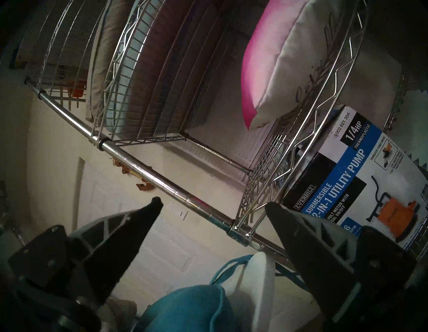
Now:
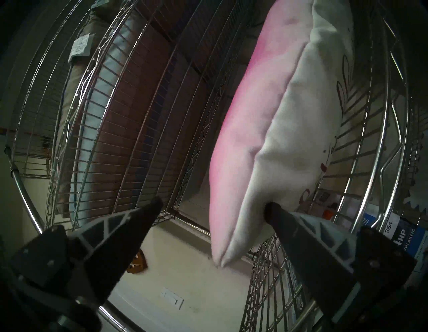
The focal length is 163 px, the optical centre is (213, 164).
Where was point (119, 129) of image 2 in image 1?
[155, 47]
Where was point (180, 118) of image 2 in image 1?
[198, 46]
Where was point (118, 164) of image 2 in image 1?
[150, 78]
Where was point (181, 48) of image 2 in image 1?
out of view
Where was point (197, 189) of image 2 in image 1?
[203, 120]
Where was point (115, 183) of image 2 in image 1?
[147, 95]
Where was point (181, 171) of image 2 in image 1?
[193, 98]
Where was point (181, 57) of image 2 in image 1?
out of view
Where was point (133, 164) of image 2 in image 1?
[160, 81]
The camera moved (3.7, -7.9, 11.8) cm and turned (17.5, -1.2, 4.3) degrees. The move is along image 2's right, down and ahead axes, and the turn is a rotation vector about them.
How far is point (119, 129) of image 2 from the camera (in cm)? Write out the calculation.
In image 1: (155, 47)
Lens distortion: too large to triangulate
Depth by eye ≈ 30.5 cm
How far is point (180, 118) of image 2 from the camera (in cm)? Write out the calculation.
In image 1: (198, 46)
Lens distortion: too large to triangulate
Depth by eye ≈ 47.7 cm
